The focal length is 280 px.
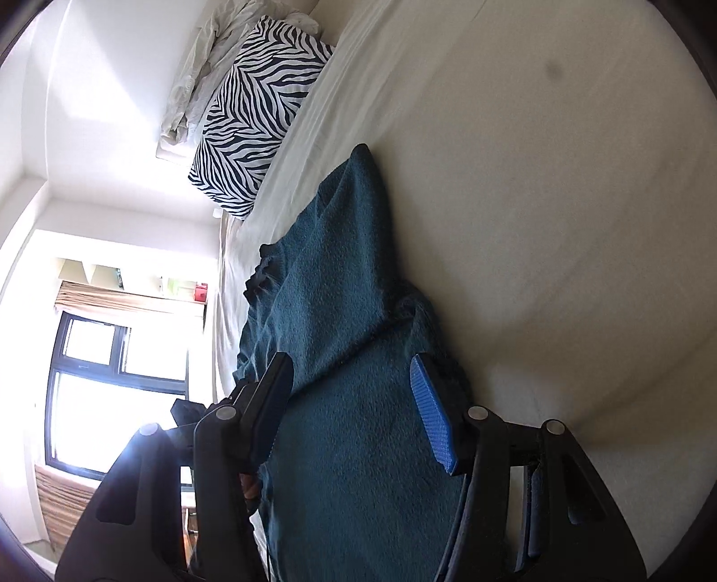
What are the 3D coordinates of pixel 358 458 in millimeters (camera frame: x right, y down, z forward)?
(6, 120, 171)

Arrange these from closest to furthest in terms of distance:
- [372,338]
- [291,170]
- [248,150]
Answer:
[372,338], [291,170], [248,150]

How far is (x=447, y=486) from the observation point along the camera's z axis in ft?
0.343

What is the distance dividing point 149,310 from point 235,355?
239.3 cm

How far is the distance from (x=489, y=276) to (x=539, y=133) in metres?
0.077

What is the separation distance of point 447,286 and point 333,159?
0.224m

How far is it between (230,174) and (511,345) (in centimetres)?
82.3

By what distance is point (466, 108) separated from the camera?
13.4cm

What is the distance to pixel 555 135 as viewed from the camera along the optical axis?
0.086m

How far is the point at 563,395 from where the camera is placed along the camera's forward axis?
77mm

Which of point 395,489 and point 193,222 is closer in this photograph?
point 395,489

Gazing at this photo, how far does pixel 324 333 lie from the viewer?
0.779 feet

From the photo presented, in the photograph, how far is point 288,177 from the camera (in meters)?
0.448

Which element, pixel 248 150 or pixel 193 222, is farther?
pixel 193 222

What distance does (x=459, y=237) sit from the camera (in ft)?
0.442

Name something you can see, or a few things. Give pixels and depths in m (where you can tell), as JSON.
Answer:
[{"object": "sweater", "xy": [340, 313], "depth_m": 0.217}, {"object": "window", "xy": [112, 389]}]

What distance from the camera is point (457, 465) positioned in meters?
0.061

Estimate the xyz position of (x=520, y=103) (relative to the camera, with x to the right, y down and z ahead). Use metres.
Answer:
(0.090, -0.099, 0.101)
